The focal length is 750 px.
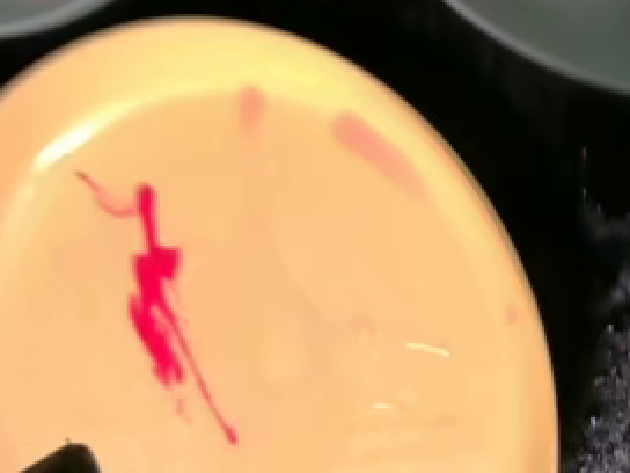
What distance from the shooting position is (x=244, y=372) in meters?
0.195

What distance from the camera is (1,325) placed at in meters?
0.227

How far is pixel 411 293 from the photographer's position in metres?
0.173

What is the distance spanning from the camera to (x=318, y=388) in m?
0.186

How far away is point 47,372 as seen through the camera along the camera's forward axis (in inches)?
8.75

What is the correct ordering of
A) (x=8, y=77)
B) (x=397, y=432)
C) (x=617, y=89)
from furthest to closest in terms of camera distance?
(x=8, y=77) → (x=397, y=432) → (x=617, y=89)

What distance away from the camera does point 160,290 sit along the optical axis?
0.205m

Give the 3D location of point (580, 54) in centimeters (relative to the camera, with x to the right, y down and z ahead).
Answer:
(5.3, -3.7, 14.5)

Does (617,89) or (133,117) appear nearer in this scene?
(617,89)

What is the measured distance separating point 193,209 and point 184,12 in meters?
0.051

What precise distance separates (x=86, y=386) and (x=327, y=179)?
0.303ft

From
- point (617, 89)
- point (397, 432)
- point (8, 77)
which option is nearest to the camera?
point (617, 89)

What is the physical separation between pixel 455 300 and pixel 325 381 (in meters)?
0.040

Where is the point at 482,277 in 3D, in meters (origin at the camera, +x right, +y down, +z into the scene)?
(0.037, 0.009, 0.162)

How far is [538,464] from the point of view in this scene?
0.514ft

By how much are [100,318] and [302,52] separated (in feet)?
0.309

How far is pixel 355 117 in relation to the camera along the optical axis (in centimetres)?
17.3

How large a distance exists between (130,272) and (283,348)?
0.158 ft

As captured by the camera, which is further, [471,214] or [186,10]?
[186,10]

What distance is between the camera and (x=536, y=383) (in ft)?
0.503

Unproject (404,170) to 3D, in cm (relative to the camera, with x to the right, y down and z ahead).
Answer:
(2.1, -1.5, 17.0)

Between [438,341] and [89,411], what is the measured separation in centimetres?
10.3

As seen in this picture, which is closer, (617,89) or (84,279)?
(617,89)
